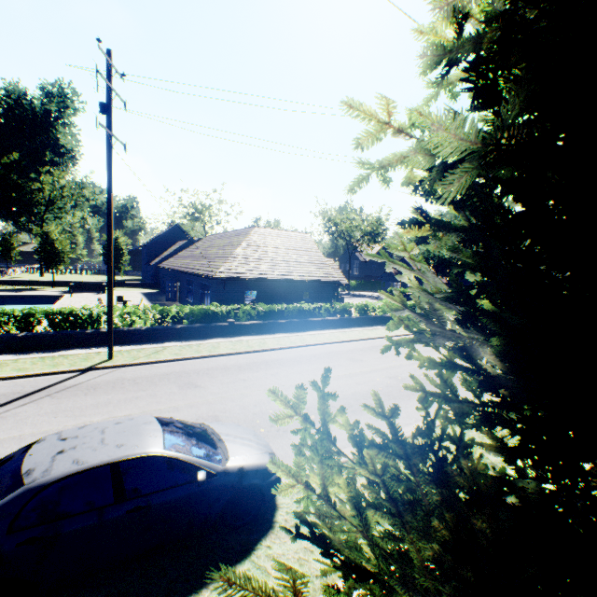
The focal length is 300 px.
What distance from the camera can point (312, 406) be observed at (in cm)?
962

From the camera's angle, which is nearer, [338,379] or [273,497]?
[273,497]

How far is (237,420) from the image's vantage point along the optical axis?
8.48 meters

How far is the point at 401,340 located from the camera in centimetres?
363

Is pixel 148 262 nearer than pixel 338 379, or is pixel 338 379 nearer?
pixel 338 379

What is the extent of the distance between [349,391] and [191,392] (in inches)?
219

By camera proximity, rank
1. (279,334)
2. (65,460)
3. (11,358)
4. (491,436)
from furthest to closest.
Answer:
1. (279,334)
2. (11,358)
3. (65,460)
4. (491,436)

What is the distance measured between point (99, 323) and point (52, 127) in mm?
59844

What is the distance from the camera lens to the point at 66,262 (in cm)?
3722

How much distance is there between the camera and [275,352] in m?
15.5

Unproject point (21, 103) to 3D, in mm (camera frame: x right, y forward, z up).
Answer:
(-49455, 53375, 34944)

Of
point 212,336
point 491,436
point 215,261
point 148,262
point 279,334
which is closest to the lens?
point 491,436

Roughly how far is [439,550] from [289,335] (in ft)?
57.1

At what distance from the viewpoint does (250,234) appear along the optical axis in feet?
83.4

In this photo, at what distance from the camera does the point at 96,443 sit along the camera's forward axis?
14.4 ft

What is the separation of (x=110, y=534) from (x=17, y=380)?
965cm

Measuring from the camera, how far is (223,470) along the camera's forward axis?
477 centimetres

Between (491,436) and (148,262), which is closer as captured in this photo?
(491,436)

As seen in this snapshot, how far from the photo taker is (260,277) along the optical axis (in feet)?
71.6

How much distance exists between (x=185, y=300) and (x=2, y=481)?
84.4ft

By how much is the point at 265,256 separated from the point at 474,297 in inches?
912

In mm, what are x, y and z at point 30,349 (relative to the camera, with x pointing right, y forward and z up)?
(-11827, 13164, -2242)

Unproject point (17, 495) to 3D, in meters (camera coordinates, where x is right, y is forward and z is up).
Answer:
(-3.35, 3.56, -2.35)
